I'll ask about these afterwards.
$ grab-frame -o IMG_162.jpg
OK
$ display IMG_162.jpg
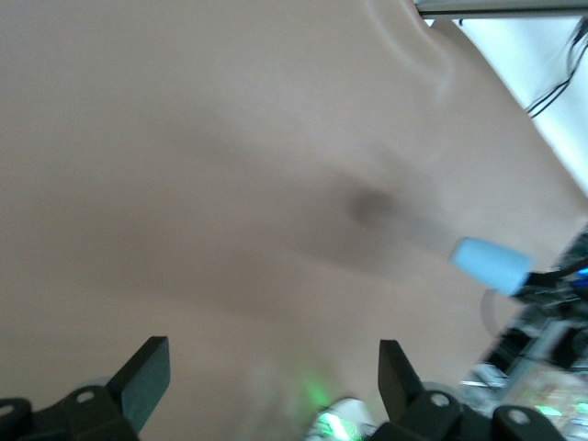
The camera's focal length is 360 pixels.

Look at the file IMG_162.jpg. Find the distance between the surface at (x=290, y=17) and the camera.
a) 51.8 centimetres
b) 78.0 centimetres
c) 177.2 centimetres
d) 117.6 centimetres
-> a
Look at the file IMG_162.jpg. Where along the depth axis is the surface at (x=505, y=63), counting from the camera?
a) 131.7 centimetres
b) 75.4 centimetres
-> b
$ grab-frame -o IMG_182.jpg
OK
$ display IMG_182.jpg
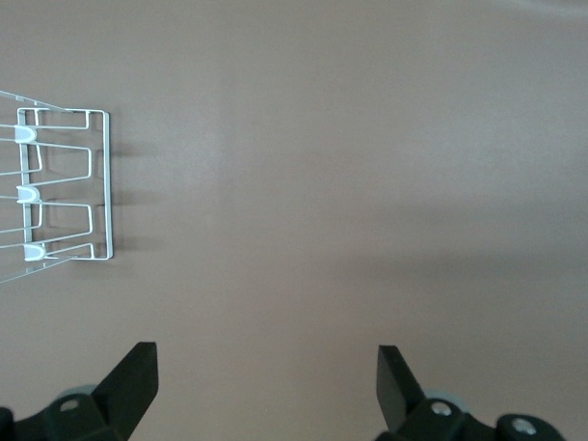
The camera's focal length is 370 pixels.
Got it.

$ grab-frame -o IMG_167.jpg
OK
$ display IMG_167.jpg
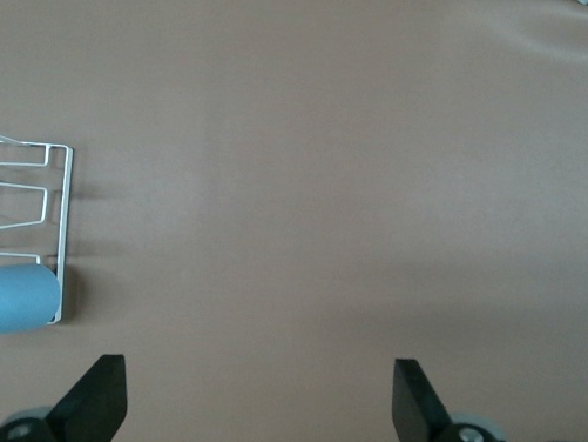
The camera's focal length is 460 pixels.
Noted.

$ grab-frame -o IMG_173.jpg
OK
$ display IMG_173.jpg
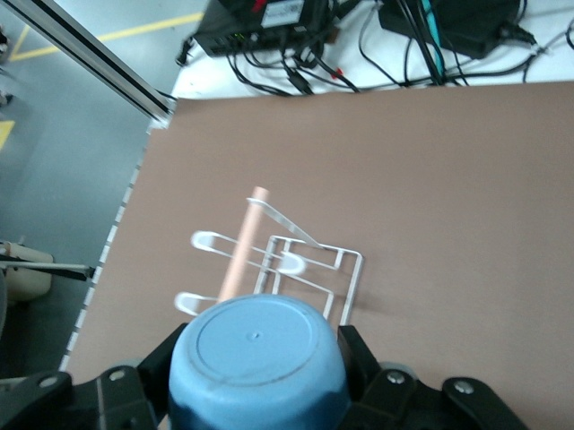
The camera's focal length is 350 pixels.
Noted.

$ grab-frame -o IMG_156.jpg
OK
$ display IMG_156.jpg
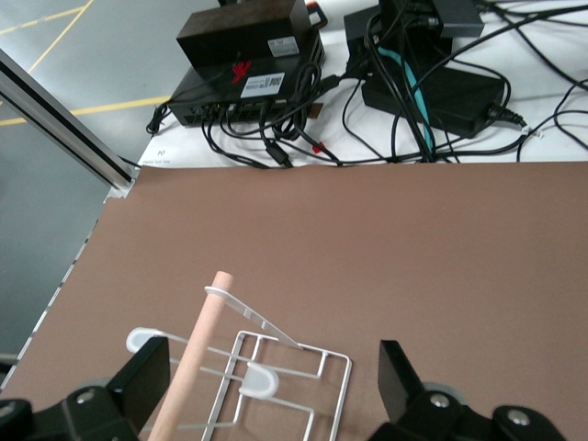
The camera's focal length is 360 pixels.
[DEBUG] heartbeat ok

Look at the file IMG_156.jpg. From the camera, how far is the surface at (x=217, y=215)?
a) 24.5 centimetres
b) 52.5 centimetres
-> b
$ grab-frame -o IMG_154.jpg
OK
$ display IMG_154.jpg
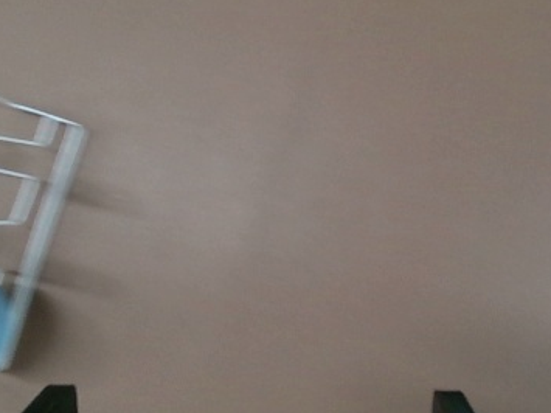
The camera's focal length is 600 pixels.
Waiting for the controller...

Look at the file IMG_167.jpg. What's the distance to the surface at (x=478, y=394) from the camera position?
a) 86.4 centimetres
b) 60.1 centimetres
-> b
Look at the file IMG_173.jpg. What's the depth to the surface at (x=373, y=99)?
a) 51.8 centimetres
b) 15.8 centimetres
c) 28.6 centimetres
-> a
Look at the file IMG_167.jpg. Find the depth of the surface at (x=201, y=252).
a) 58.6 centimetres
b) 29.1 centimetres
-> a
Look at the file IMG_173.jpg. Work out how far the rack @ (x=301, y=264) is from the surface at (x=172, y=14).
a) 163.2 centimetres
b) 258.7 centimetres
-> b
